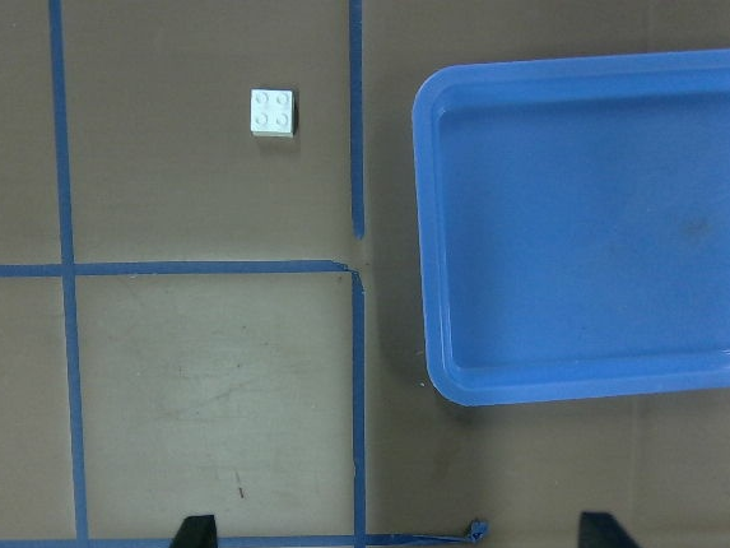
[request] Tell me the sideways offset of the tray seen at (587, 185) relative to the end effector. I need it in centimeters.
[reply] 18 centimeters to the right
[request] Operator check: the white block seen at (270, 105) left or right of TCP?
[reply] left
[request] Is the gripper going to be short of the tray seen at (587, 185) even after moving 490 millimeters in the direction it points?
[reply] no
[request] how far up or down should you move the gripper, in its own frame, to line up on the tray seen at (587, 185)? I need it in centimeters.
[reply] 12 centimeters up
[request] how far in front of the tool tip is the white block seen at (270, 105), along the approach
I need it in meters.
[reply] 0.33 meters
